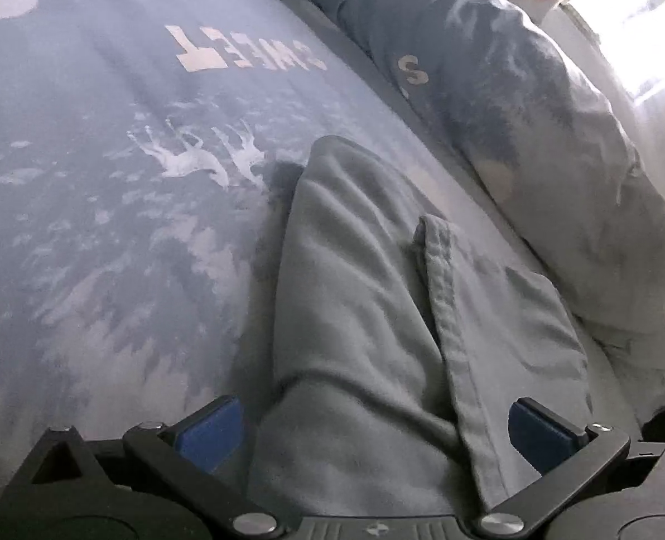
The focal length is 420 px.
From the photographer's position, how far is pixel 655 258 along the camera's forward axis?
0.665 m

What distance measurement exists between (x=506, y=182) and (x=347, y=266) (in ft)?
1.717

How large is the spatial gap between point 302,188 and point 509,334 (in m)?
0.170

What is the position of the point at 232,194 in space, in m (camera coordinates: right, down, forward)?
(-0.057, -0.043, 0.230)

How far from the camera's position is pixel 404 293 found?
21.2 centimetres

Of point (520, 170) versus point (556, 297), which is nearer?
point (556, 297)

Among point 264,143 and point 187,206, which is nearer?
point 187,206

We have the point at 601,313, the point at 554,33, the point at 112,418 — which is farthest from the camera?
the point at 554,33

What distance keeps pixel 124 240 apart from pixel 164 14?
0.250m

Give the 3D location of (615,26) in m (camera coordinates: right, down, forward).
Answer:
(0.890, -0.838, 0.964)

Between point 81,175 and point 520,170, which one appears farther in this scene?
point 520,170

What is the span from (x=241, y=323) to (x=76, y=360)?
80 mm

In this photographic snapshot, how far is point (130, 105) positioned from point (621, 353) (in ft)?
3.121

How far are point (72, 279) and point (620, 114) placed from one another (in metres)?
1.429

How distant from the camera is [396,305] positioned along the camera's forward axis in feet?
0.670

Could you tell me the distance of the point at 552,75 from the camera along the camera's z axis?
590 millimetres

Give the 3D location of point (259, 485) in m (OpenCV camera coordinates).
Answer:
(-0.026, 0.072, 0.128)

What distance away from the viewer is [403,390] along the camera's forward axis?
0.571 feet

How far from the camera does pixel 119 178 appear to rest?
0.595ft

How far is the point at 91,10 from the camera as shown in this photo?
0.230m

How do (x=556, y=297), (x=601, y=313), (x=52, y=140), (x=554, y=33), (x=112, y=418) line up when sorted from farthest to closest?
(x=554, y=33), (x=601, y=313), (x=556, y=297), (x=52, y=140), (x=112, y=418)

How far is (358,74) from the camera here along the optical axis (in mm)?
553

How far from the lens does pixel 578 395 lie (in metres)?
0.272
